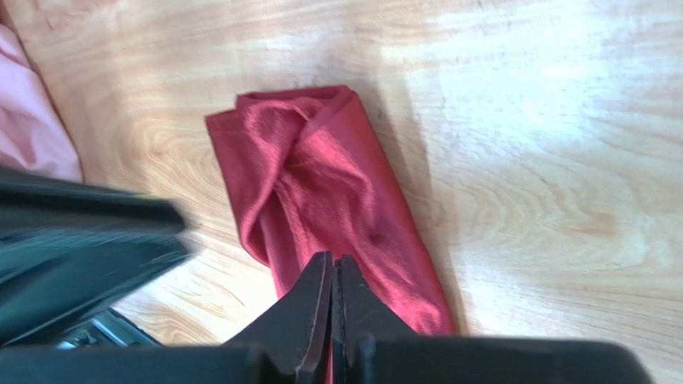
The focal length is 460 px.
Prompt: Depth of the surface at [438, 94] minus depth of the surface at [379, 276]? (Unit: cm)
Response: -2.7 centimeters.

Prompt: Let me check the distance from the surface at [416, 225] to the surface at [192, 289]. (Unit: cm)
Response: 20.0 centimeters.

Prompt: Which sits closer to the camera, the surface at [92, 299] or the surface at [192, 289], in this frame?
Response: The surface at [92, 299].

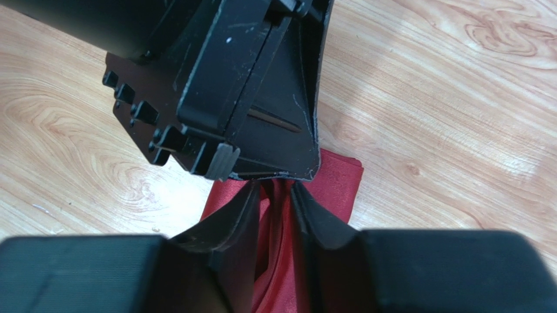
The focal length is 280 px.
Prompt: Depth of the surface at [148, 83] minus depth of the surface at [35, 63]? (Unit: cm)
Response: -12.2 centimeters.

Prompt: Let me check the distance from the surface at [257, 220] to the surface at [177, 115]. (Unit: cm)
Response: 8.7 centimeters.

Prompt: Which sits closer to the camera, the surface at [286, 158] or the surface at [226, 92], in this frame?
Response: The surface at [226, 92].

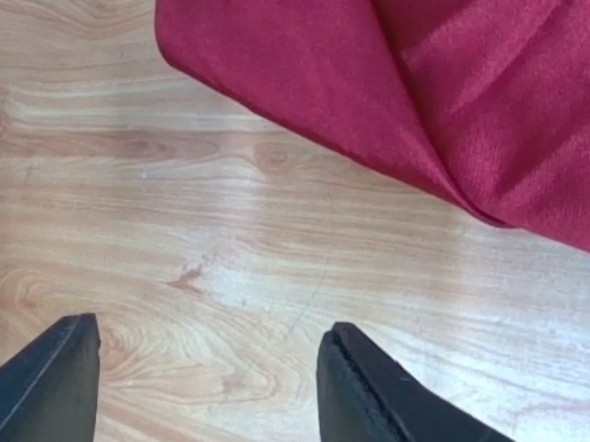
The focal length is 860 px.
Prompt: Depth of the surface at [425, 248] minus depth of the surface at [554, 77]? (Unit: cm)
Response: 4.4 centimeters.

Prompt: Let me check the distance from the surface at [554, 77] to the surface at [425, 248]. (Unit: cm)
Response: 7.7 centimeters.

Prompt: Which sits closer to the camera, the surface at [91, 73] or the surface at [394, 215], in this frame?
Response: The surface at [394, 215].

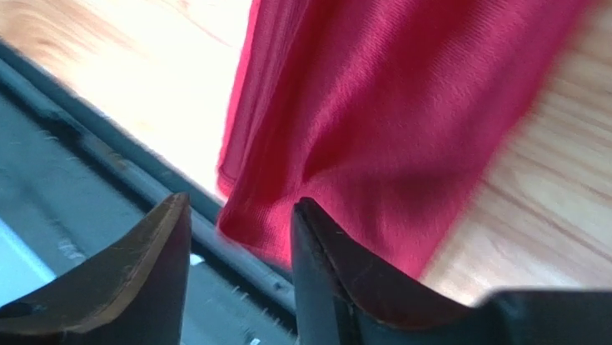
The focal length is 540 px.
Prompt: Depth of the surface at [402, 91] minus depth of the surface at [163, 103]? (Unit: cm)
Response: -6.8 centimeters.

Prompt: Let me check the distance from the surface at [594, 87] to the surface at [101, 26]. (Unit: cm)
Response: 18.1 centimeters.

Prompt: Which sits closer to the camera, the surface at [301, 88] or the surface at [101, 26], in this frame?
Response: The surface at [301, 88].

